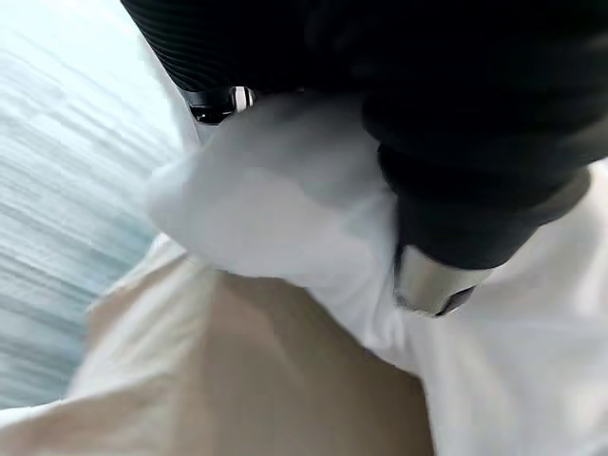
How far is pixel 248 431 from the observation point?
0.144 metres

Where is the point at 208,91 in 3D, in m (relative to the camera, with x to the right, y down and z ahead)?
(-0.037, -0.051, 0.102)

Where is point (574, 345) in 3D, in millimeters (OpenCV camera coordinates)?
(98, 40, 107)

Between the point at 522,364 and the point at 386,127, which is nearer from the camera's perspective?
the point at 386,127

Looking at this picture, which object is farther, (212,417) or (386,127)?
(212,417)

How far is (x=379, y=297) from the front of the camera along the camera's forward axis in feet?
0.353

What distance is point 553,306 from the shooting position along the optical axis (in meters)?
0.107

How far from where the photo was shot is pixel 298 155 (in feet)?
0.312

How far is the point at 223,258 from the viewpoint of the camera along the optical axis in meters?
0.105

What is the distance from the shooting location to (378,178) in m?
0.091

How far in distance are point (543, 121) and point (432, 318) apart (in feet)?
0.277

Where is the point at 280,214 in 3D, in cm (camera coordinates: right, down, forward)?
(-1.0, -0.7, 9.5)

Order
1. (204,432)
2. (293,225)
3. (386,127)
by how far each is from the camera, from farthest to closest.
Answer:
1. (204,432)
2. (293,225)
3. (386,127)

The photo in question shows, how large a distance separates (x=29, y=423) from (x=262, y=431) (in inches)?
4.72

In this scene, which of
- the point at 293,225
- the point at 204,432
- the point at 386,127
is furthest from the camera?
the point at 204,432

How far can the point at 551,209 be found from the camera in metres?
0.062

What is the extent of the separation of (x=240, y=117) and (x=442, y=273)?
3.31 inches

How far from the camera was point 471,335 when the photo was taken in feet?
0.379

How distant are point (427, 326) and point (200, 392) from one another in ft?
0.393

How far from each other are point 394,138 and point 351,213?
0.106ft

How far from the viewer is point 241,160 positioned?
9.8 centimetres

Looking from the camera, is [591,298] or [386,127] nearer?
[386,127]
